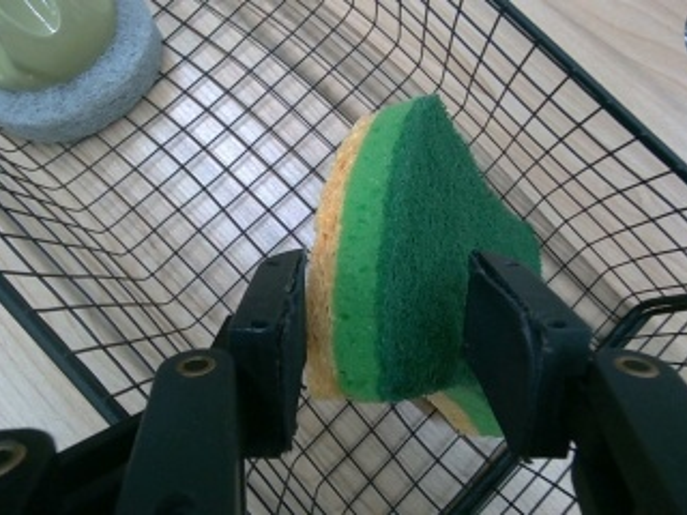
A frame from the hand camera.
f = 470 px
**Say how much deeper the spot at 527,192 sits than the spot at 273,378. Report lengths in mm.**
125

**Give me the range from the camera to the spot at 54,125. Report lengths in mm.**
180

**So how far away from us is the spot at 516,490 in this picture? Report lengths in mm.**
175

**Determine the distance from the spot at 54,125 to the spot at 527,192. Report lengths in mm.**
191

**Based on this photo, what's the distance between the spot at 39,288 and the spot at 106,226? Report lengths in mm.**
36

